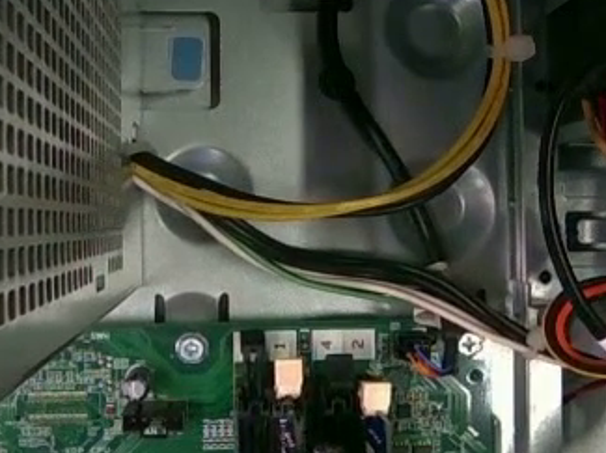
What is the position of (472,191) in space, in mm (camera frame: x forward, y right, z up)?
(211, 47, 10)

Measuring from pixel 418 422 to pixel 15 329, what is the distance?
0.14m

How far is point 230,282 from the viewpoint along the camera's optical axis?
0.20 m

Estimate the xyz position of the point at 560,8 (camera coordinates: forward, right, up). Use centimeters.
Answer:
(19.7, 6.8, 5.8)

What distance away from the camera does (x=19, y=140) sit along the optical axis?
0.08m

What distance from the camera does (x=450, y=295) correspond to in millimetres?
193

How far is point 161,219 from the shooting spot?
0.656 ft

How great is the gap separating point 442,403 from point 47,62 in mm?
145

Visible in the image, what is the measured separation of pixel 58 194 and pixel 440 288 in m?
0.12

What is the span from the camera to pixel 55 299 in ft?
0.31

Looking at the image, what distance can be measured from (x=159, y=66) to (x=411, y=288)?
90 millimetres

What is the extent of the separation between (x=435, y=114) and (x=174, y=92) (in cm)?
7.3

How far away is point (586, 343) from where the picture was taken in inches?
6.98

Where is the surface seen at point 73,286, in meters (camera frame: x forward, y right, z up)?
(0.106, -0.034, -0.009)

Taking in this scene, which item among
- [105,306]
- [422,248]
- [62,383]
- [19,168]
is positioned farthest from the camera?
[422,248]

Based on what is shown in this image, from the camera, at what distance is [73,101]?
109mm

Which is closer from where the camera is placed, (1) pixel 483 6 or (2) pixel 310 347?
(1) pixel 483 6

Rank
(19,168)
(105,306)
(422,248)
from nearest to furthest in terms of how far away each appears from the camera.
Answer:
(19,168) < (105,306) < (422,248)

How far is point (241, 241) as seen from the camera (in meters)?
0.18

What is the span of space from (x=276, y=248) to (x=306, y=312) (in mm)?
25

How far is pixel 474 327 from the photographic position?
0.19 meters

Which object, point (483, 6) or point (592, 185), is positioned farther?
point (592, 185)
